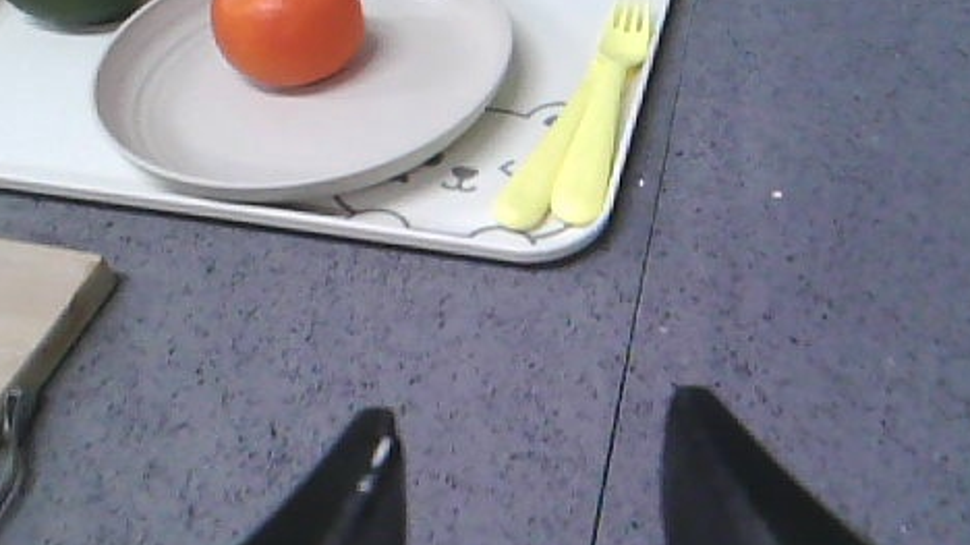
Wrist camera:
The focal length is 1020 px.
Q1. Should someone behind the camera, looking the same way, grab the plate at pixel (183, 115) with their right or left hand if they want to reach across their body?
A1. right

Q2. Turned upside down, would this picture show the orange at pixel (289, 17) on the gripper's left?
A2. no

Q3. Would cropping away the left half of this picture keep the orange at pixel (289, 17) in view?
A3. no

